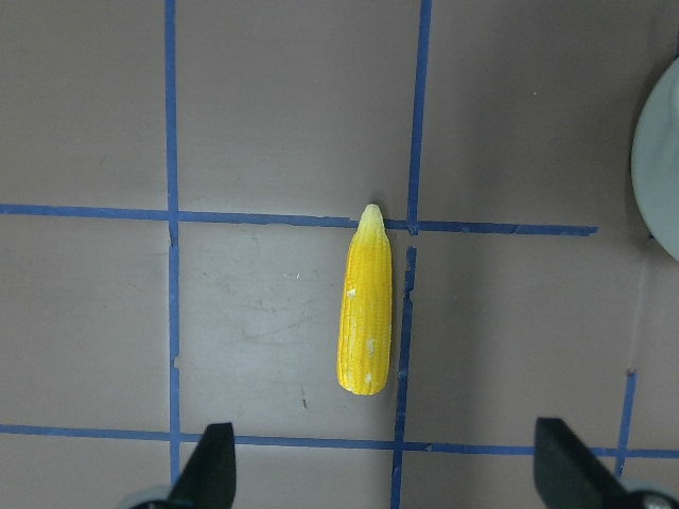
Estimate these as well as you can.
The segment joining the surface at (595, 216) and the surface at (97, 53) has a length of 19.8 in.
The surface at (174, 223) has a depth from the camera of 19.2 in.
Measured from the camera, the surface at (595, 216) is 19.0 in away.
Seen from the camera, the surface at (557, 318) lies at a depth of 19.7 in.
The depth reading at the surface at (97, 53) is 18.1 in.
